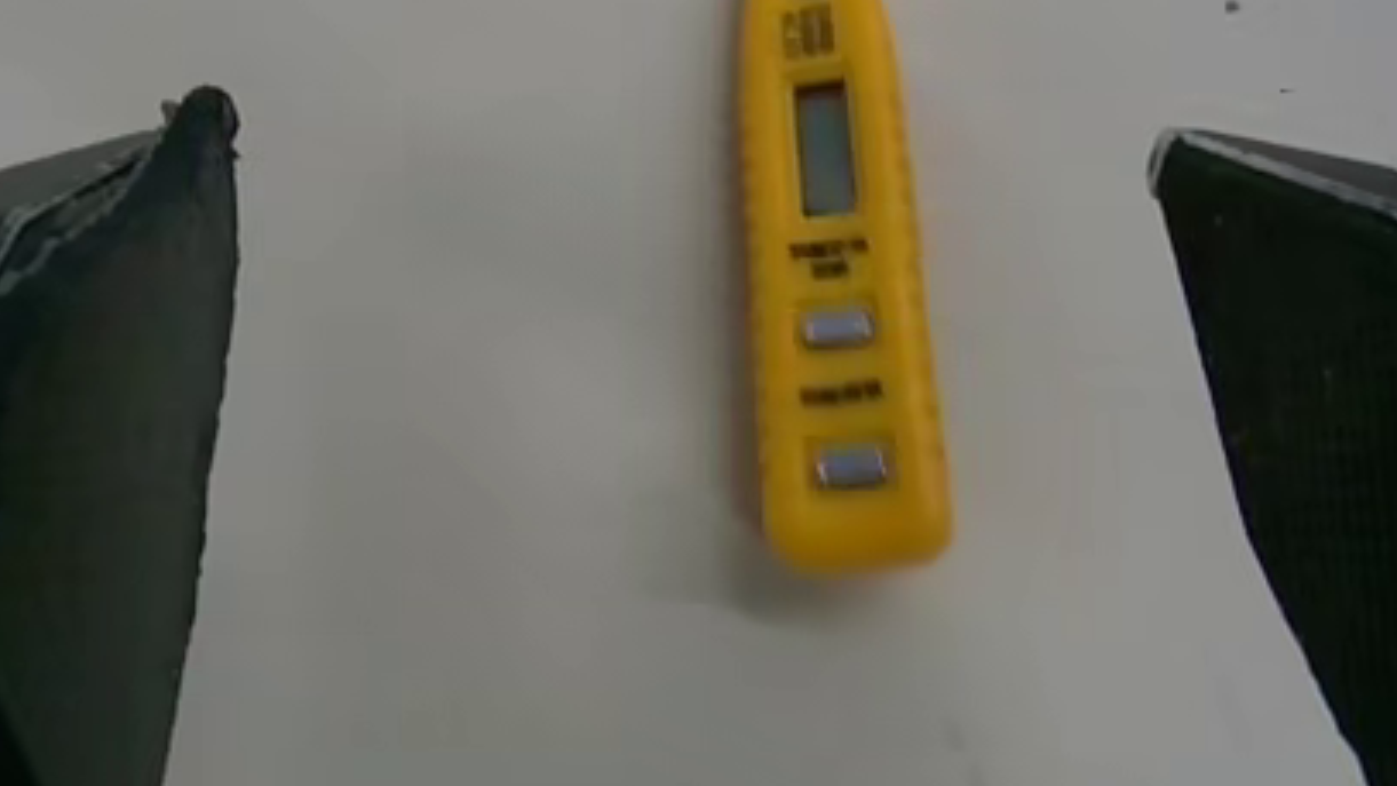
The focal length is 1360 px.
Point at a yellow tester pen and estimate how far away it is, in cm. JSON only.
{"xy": [852, 478], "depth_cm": 14.2}
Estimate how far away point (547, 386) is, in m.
0.154
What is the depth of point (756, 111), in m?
0.167
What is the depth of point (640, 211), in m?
0.165
